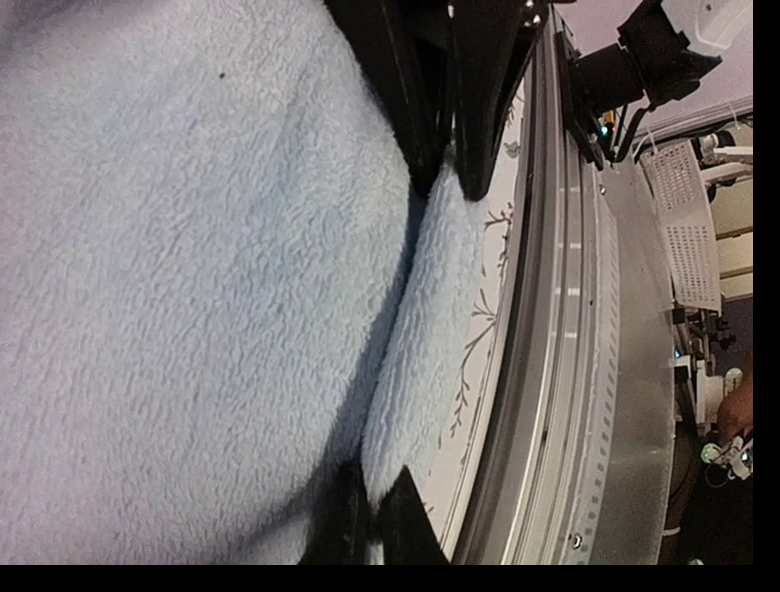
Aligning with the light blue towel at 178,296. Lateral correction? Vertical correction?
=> left 0.037 m and up 0.054 m
